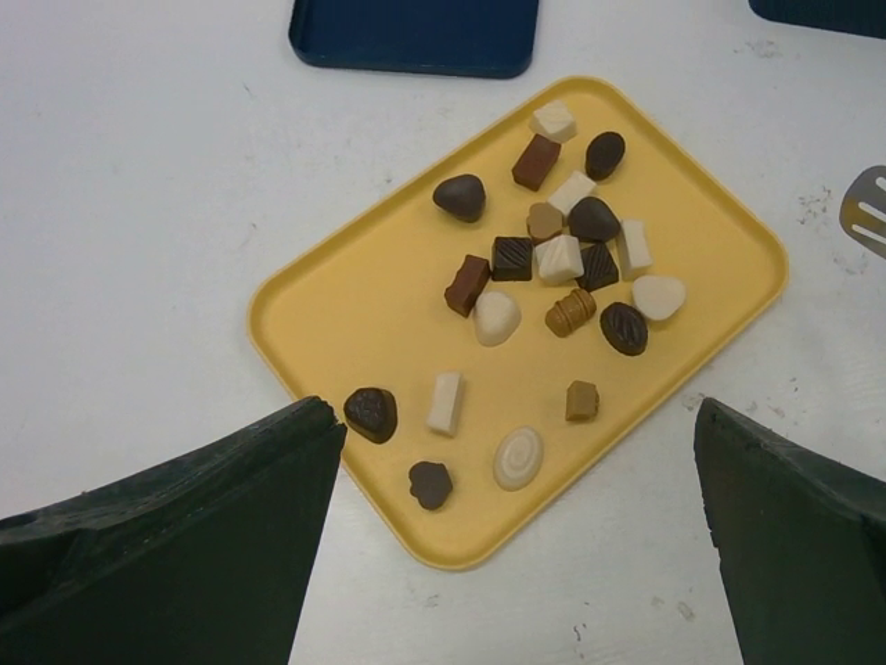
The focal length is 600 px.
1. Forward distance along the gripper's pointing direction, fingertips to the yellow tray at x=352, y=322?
169 mm
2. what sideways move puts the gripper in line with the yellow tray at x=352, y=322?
left by 111 mm
